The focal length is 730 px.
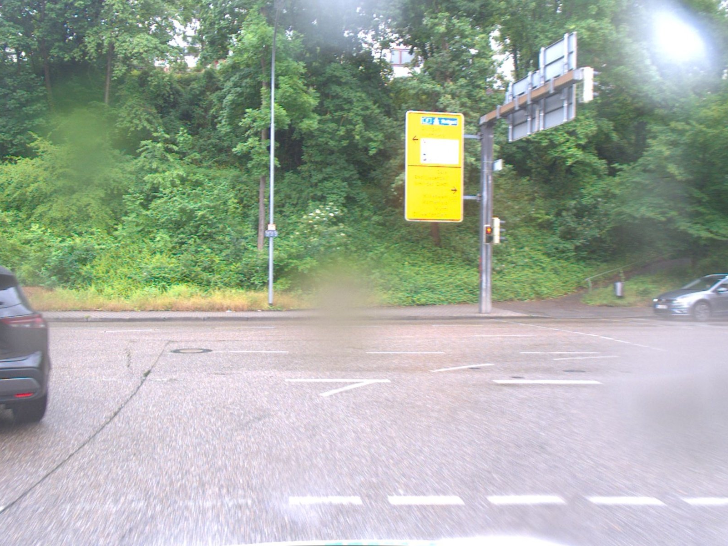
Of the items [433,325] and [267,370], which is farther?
[433,325]

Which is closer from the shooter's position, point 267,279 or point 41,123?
point 267,279

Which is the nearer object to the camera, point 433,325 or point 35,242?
point 433,325

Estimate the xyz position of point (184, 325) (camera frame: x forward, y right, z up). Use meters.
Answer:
(20.10, -4.93, -1.38)

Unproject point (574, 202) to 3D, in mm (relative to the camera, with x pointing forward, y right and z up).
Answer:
(32799, 9330, 2966)

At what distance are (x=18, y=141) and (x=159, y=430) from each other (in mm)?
31782

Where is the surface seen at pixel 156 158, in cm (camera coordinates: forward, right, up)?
(3231, -921, 485)

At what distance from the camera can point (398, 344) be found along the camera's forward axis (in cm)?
1529

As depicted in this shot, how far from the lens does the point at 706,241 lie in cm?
2823

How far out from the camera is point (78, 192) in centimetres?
2929

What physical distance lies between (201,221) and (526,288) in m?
13.4

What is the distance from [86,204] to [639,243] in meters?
25.1

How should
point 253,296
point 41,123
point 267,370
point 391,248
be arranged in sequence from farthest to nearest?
point 41,123
point 391,248
point 253,296
point 267,370

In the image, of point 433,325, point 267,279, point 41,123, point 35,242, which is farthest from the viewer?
point 41,123

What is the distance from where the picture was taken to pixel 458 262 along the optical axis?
1221 inches

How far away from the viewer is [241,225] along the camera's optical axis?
31.5m

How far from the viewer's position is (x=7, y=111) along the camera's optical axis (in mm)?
37180

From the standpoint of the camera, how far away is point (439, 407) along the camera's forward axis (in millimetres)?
8464

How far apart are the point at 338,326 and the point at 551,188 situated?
19181 mm

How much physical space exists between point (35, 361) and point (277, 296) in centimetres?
1922

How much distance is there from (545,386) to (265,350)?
5.87 metres

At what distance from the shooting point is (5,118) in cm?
3683

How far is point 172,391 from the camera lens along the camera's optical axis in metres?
9.30
